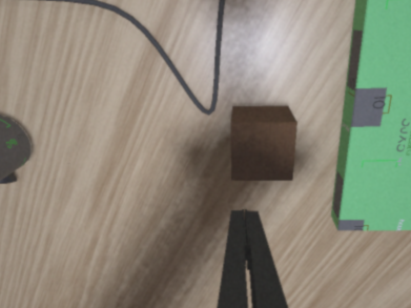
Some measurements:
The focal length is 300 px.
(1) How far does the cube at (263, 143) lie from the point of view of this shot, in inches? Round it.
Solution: about 8 inches
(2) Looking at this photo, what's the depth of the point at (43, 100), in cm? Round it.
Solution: about 26 centimeters
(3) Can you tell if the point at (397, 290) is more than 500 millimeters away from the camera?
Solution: no
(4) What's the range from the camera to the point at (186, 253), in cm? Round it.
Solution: about 31 centimeters
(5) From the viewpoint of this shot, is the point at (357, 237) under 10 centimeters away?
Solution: no
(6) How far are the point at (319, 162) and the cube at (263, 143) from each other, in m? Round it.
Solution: about 0.08 meters
